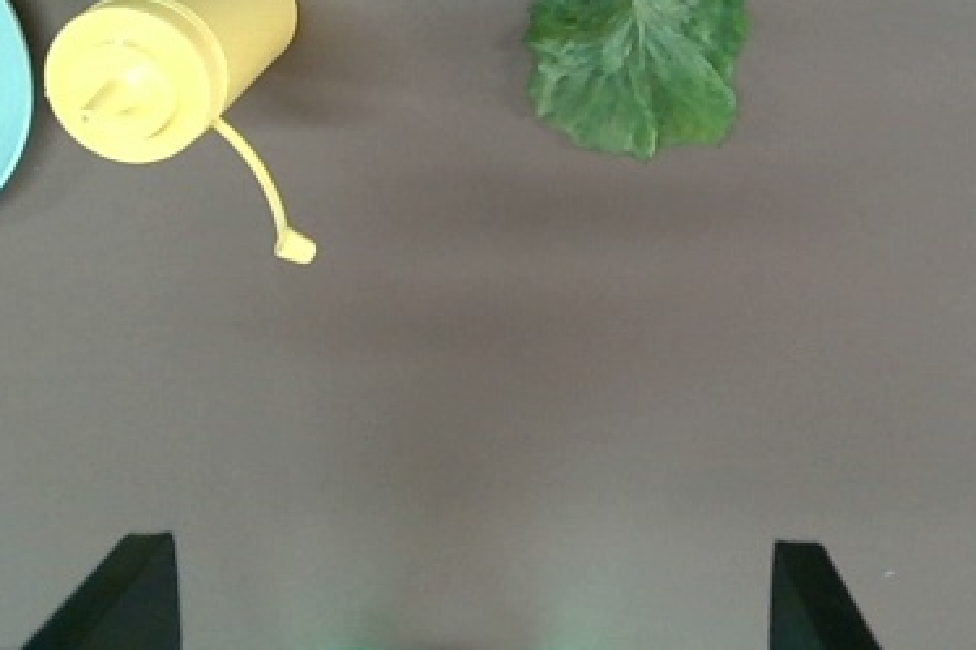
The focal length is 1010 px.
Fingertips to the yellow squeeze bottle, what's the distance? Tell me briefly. Around 27.0 cm, I'd say.
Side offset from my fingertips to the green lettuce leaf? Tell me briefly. Close to 6.0 cm right.
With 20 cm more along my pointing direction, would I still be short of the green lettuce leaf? yep
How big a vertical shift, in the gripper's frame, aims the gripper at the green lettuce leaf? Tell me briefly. Offset is 10.7 cm up.
